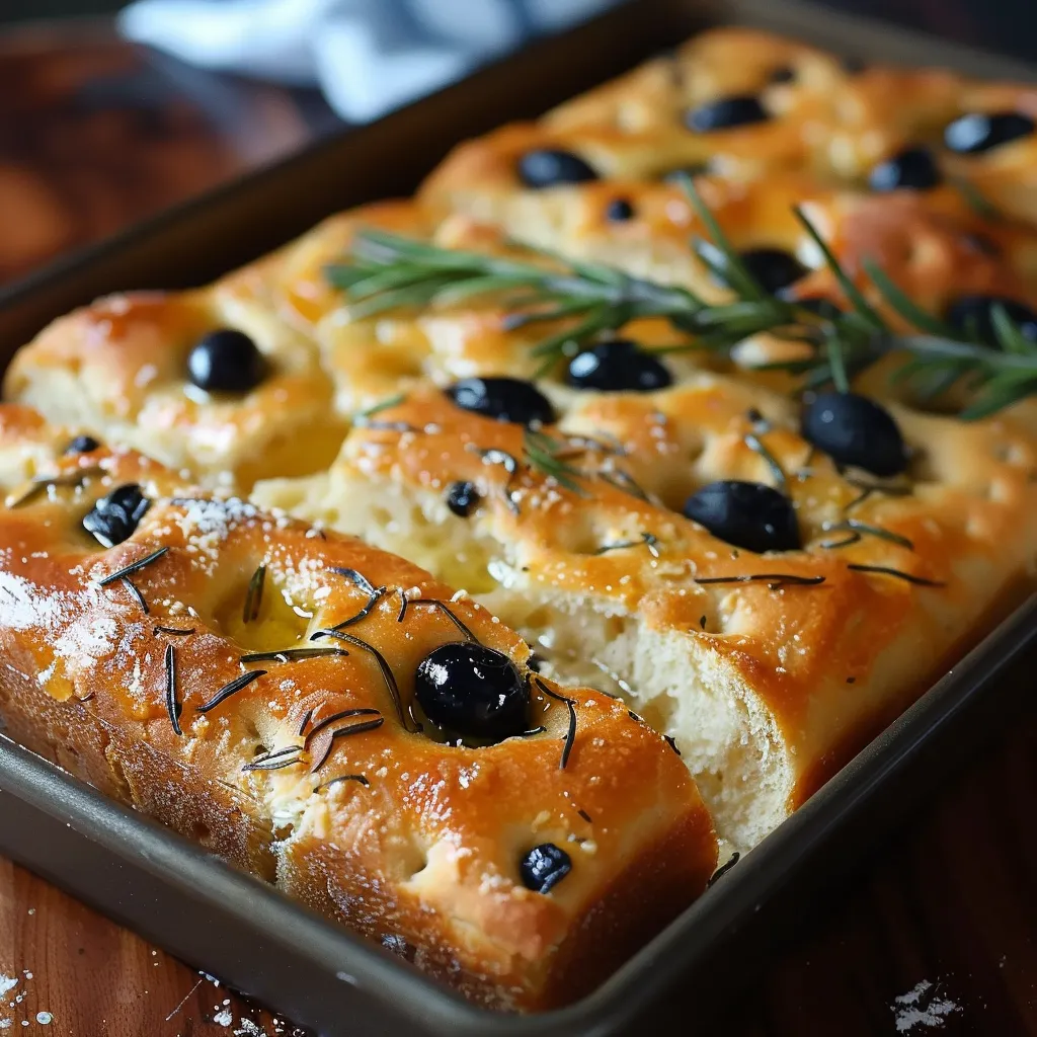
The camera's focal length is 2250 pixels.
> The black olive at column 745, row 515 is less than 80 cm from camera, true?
yes
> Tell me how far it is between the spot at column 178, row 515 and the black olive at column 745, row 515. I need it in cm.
approx. 10.2 cm
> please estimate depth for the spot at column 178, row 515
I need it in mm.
approx. 401 mm
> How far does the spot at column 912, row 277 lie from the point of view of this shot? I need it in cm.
approx. 47.7 cm
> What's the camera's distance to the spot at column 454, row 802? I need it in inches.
approx. 13.8 in
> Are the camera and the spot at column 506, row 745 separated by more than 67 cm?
no
